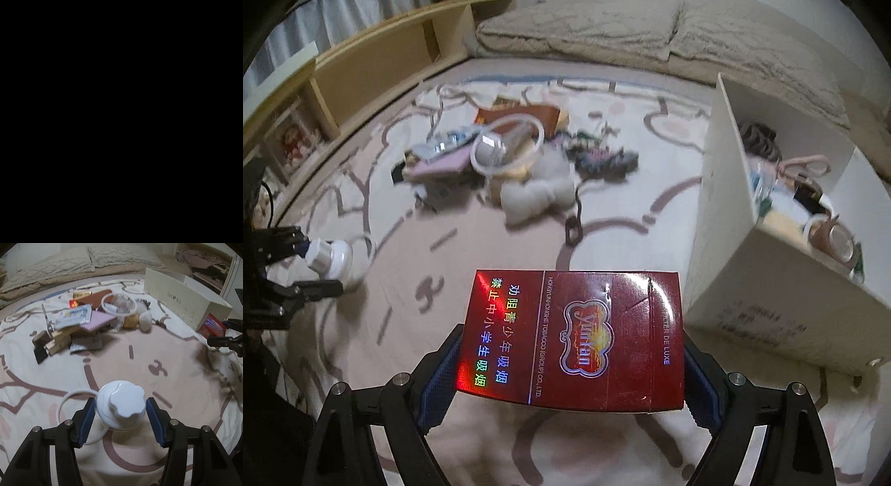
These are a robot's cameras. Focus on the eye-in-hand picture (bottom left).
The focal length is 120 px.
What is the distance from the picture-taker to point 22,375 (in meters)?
0.162

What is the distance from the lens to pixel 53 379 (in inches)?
6.68

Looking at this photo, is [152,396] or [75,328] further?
[75,328]

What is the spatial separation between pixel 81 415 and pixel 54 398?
0.097 metres

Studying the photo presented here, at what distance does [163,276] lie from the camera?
28.5cm

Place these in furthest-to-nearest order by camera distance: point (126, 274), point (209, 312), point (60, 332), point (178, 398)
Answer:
point (126, 274) > point (209, 312) > point (60, 332) > point (178, 398)

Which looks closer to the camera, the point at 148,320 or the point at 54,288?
the point at 148,320

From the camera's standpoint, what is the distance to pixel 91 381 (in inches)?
6.81

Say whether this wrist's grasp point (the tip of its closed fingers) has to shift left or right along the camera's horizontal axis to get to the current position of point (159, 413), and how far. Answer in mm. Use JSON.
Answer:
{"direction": "right", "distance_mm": 33}

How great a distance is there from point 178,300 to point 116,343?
0.251 meters

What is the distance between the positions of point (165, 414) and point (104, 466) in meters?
0.102

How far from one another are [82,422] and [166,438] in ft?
0.200

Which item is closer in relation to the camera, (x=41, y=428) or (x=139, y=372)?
(x=41, y=428)

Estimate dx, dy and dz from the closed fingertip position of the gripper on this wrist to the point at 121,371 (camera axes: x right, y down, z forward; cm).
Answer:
(0.1, -3.2, 5.8)

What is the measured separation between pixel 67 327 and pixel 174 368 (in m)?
0.208

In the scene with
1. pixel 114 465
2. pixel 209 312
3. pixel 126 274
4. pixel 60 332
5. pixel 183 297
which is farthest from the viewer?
pixel 126 274

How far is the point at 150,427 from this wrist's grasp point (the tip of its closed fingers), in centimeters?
5.7

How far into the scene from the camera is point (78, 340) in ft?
0.706

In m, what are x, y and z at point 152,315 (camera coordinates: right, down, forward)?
(0.087, -0.136, 0.293)

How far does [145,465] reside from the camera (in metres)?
0.101

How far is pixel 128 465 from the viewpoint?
101 mm

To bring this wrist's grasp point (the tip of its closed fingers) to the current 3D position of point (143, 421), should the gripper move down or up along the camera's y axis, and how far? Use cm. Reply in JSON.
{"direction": "down", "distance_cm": 3.3}

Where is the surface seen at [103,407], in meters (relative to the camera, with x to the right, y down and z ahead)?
(-0.018, 0.043, 0.108)

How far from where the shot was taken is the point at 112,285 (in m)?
0.396

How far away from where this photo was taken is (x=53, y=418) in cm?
13.1

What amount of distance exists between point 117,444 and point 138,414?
0.201ft

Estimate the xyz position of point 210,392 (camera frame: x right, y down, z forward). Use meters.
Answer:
(0.164, 0.049, 0.163)
